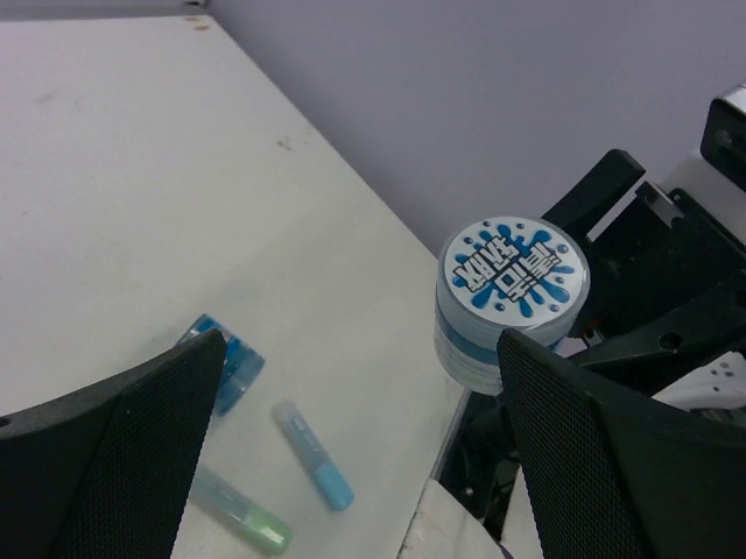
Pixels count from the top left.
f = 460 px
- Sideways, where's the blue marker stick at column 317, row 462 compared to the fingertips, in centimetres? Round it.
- 5 cm left
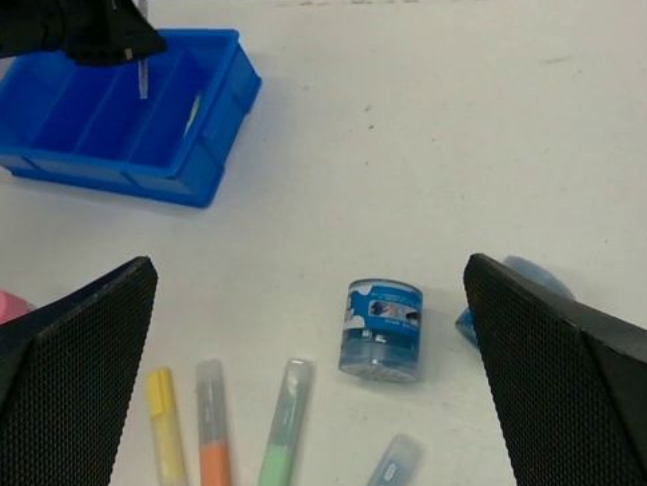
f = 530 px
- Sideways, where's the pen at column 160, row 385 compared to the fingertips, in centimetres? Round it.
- 15 cm left
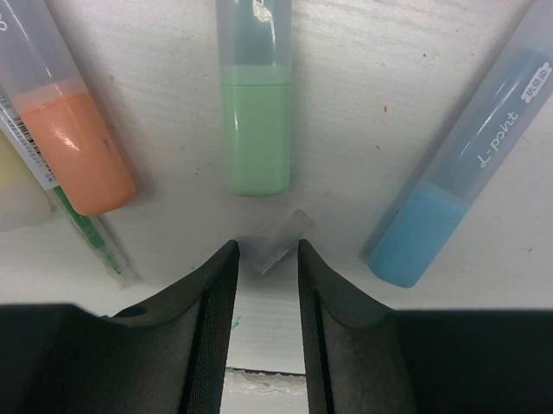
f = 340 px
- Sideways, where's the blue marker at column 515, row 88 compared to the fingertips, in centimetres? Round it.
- 9 cm right
